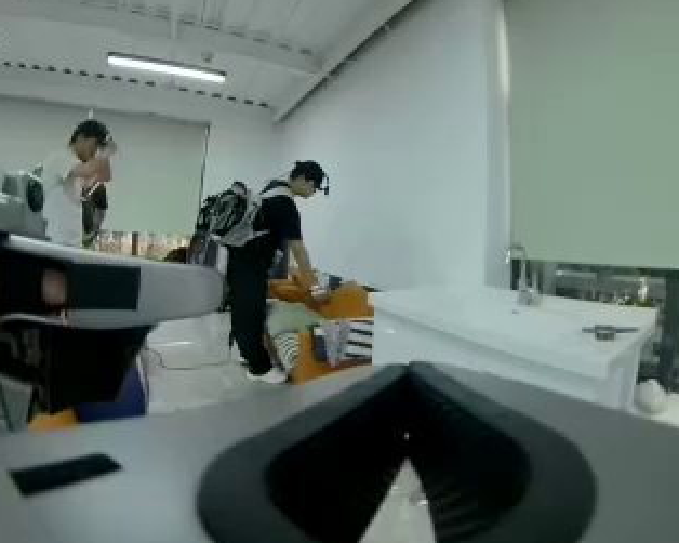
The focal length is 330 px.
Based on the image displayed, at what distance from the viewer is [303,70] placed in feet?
9.156

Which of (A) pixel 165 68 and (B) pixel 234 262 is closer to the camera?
(B) pixel 234 262

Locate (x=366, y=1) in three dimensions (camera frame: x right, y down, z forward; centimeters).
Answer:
(11.3, -198.6, 189.6)

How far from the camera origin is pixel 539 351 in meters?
0.717

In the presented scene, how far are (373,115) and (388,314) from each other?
5.263 feet

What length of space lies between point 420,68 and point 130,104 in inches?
149.28

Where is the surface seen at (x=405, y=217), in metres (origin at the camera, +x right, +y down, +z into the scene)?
(0.401, -0.327, 1.952)

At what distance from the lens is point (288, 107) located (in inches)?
147.62

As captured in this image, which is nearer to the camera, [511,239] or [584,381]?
[584,381]

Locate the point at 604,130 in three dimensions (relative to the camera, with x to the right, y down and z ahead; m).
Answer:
(1.071, -0.541, 0.956)

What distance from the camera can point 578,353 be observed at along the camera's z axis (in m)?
0.651

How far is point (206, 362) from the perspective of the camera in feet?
8.249

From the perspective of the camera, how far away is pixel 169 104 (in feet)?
12.383

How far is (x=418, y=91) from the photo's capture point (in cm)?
176.7

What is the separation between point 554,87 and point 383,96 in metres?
1.284

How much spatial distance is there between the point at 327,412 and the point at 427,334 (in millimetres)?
1126

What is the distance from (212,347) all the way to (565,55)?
10.471ft

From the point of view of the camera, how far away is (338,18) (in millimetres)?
2153

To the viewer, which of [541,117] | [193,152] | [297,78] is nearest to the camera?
[541,117]

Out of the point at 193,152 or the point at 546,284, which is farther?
the point at 193,152

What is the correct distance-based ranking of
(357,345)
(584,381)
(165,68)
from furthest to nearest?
1. (165,68)
2. (357,345)
3. (584,381)

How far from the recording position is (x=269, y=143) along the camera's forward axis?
4.328 meters

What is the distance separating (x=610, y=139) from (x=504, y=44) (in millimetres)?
836
